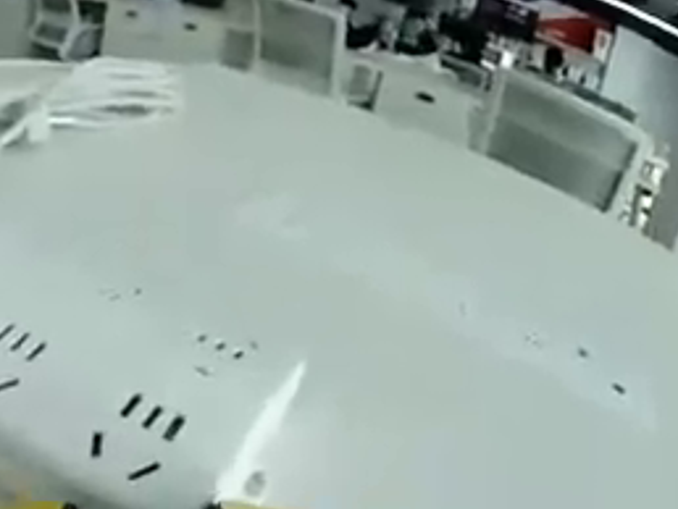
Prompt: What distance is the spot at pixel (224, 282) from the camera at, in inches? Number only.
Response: 10

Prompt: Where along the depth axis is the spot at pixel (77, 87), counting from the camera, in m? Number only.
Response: 0.38

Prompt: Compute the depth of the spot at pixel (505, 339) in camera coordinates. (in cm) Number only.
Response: 30

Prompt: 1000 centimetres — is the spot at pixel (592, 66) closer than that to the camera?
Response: yes

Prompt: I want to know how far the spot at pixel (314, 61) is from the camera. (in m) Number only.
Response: 2.18

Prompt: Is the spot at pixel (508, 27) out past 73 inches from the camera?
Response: yes

